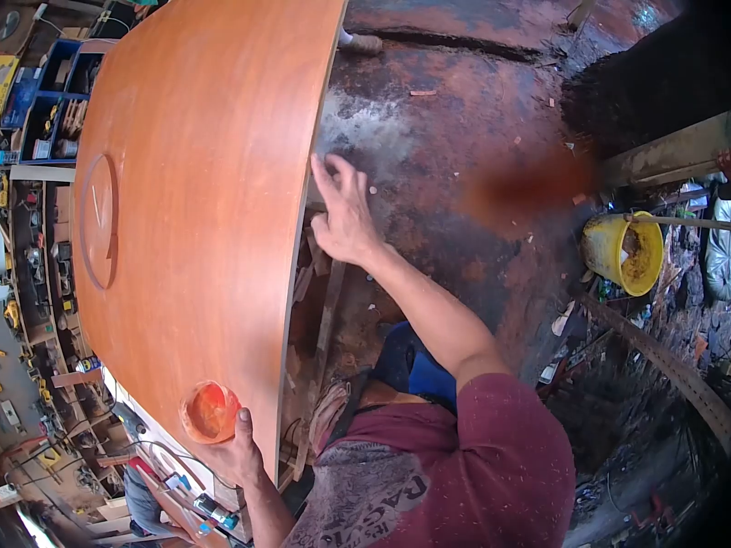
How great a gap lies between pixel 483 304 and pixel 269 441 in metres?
1.040

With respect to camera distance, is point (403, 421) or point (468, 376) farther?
point (403, 421)

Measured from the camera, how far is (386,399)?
0.481m

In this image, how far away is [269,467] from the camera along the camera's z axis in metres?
0.507

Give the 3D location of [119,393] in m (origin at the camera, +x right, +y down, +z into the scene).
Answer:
(-1.143, 0.582, 0.852)

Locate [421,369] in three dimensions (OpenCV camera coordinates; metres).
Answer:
(0.113, 0.190, 0.531)

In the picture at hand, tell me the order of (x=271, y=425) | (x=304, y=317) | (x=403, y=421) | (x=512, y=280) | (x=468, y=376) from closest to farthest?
(x=468, y=376) < (x=403, y=421) < (x=271, y=425) < (x=512, y=280) < (x=304, y=317)

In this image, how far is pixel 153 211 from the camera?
474 millimetres

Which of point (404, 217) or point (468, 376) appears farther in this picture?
point (404, 217)

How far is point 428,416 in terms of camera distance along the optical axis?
0.422 meters

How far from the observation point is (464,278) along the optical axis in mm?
1223

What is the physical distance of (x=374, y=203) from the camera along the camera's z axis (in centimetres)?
128.9

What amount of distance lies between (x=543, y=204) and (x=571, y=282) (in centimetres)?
39.8

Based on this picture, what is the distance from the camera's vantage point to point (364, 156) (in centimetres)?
126.0

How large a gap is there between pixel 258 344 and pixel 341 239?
0.234 m

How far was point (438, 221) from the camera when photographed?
1214 millimetres

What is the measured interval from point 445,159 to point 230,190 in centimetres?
99.4

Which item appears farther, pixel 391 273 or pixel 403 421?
pixel 403 421

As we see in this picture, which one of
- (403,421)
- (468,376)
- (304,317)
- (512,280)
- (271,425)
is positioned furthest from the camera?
(304,317)

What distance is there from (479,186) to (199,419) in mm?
1230

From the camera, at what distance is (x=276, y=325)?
1.369ft

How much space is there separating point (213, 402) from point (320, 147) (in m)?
1.275

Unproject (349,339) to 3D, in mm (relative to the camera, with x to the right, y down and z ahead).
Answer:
(-81, 338, 1431)
